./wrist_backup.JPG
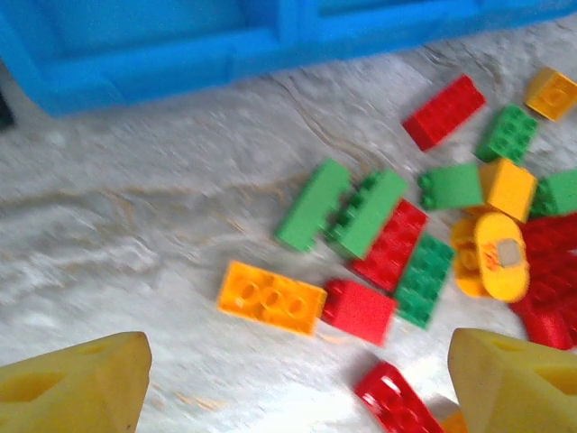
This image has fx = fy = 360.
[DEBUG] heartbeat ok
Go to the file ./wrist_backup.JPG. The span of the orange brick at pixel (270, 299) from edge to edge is 3.1 cm.
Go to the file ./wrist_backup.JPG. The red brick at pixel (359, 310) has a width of 3.1 cm.
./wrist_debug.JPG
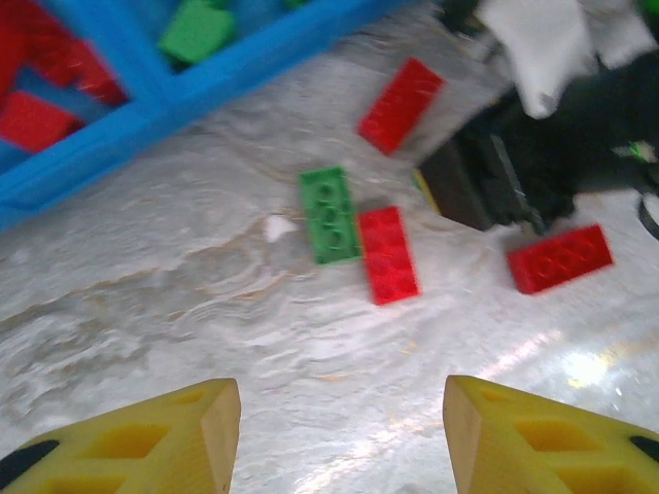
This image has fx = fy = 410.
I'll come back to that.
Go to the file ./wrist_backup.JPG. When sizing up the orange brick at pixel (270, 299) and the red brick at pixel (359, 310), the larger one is the orange brick.
